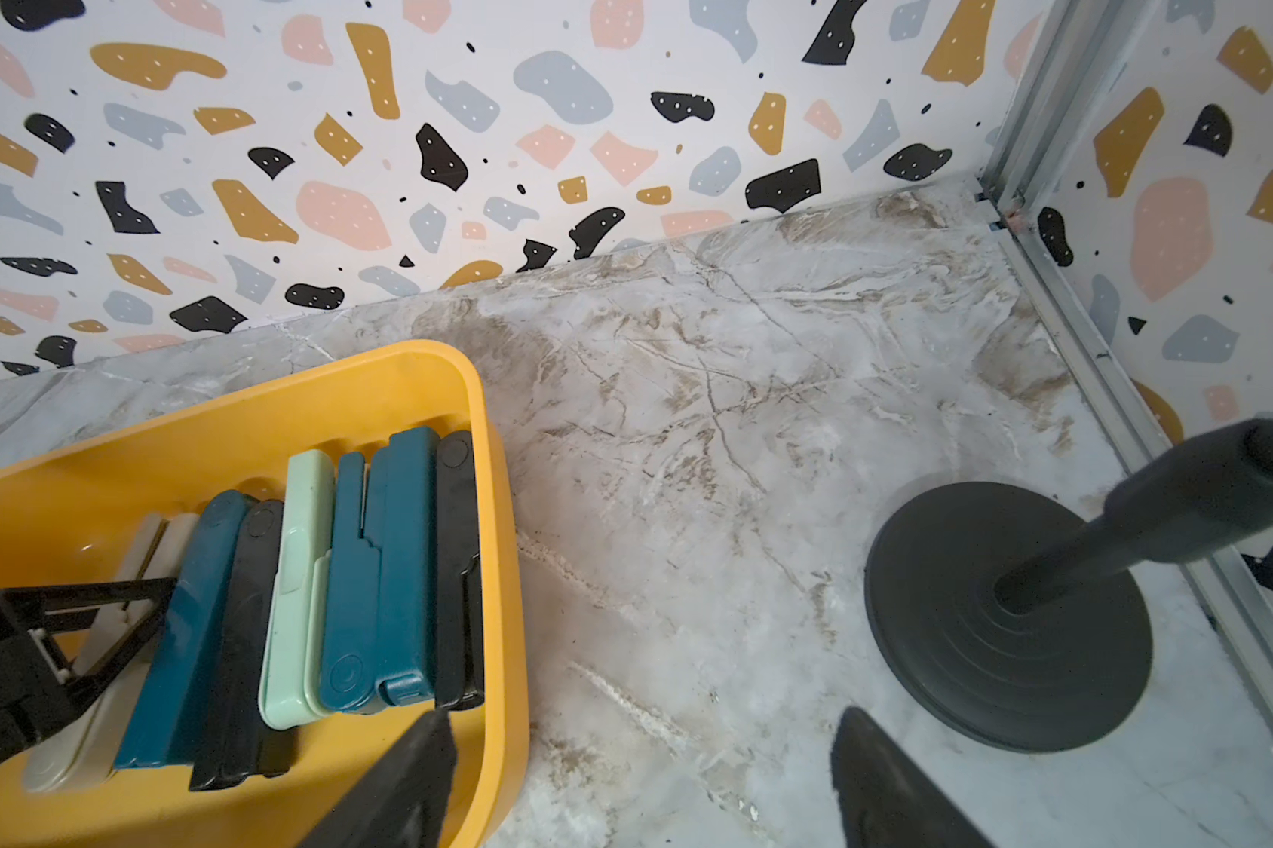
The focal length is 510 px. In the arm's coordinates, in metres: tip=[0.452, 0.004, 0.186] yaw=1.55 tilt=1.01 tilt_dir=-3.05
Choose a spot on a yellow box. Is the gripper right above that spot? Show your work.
Yellow box: pixel (134, 840)
Spot straight below the gripper: (711, 761)
Gap right in the picture ≈ -0.296 m
Gap up in the picture ≈ -0.034 m
Picture right, in the arm's axes = (cos(yaw), sin(yaw)) = (cos(1.55), sin(1.55)) = (0.021, 1.000)
Picture up, in the arm's axes = (-sin(yaw), cos(yaw)) = (-1.000, 0.021)
Move = gap right × picture right + gap up × picture up = -0.296 × (0.021, 1.000) + (-0.034) × (-1.000, 0.021) = (0.028, -0.297) m
New position = tip + move = (0.452, 0.004) + (0.028, -0.297) = (0.480, -0.293) m
Distance to move = √(0.028² + (-0.297)²) = 0.298 m
Lined up (within 0.02 m)? 0.298 ≥ 0.02, so no
